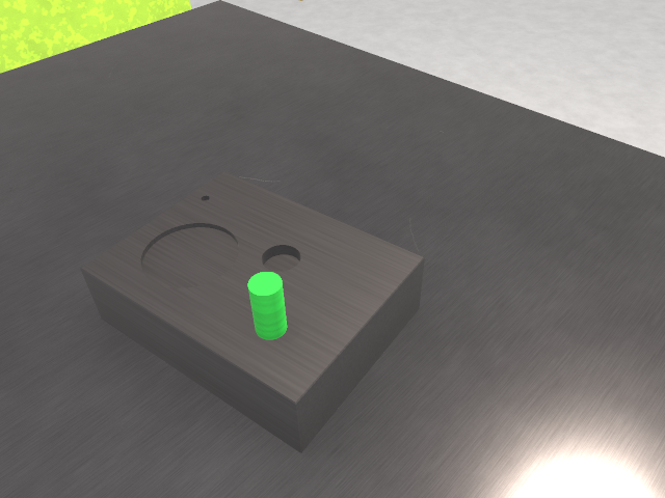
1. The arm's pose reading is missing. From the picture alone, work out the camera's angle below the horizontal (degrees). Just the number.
42
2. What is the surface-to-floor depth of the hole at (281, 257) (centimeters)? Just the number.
0.7
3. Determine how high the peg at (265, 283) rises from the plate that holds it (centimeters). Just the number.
2.8
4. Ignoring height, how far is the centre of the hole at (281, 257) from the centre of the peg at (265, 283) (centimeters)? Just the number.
4.7
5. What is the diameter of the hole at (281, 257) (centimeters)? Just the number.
2.0
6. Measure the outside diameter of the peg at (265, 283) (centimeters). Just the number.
1.4
